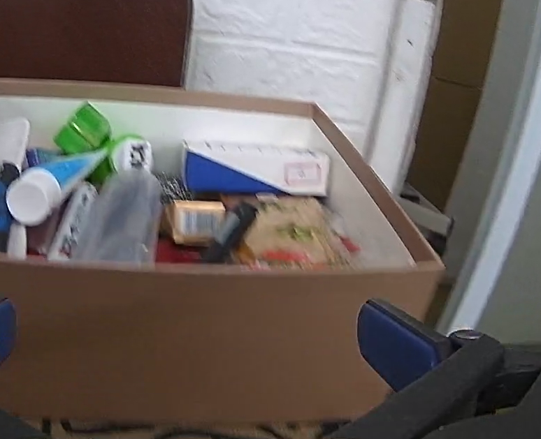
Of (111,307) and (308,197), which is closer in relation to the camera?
(111,307)

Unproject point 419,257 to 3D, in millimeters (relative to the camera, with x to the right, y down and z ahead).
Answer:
(82, 21, 278)

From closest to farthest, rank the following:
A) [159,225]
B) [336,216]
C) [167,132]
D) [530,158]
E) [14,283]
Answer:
[14,283]
[159,225]
[336,216]
[167,132]
[530,158]

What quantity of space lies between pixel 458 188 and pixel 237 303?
1.303 m

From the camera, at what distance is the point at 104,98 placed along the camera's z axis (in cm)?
42.6

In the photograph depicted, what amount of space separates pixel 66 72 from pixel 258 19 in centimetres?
19.2

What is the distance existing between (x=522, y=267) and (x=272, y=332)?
48.0cm

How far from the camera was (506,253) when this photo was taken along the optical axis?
585 mm

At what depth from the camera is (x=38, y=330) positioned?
0.231 m

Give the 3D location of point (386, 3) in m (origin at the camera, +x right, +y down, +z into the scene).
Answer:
(0.121, -0.212, 0.485)

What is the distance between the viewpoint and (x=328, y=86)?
0.520 meters

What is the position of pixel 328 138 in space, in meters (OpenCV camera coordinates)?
(0.048, -0.066, 0.423)

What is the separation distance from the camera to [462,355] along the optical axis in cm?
8.9

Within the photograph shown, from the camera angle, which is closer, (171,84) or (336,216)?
(336,216)

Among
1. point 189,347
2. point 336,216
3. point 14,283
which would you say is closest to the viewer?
point 14,283

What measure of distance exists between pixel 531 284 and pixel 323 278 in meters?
0.504

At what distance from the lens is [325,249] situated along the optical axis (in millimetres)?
302

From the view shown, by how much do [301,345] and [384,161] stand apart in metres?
0.321

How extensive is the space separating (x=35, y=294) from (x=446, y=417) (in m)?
0.197

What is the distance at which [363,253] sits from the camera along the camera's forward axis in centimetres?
33.9

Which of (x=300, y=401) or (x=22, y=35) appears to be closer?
(x=300, y=401)

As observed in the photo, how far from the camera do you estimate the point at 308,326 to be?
257mm

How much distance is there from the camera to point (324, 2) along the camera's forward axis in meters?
0.481
